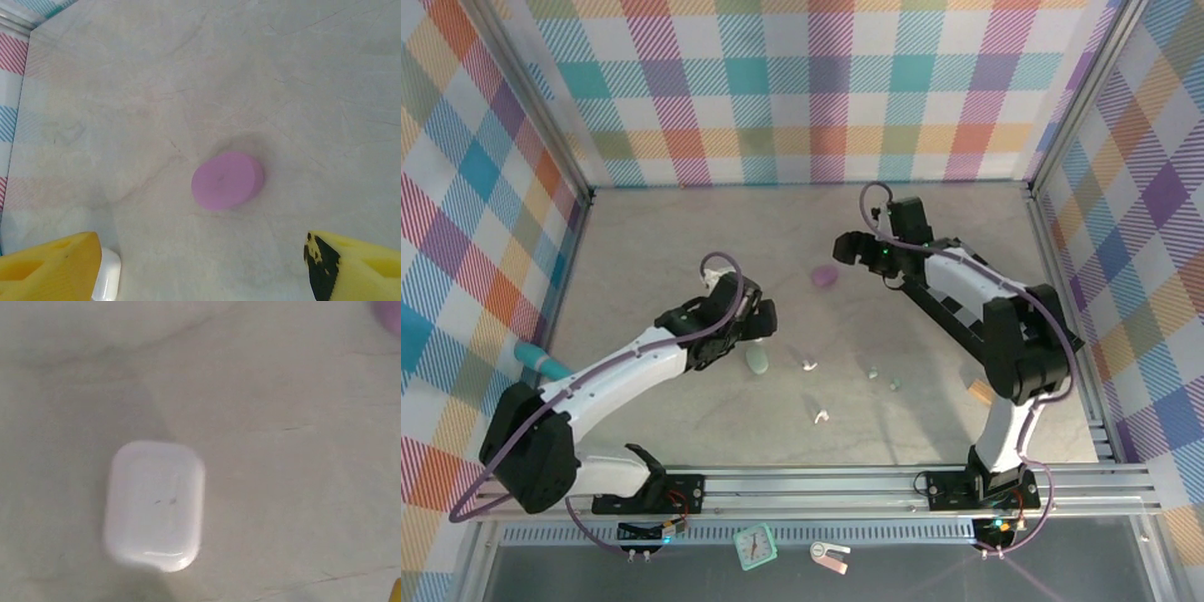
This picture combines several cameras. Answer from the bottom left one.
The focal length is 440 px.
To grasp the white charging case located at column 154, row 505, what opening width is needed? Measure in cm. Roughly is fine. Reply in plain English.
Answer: The breadth of the white charging case located at column 154, row 505 is about 4 cm.
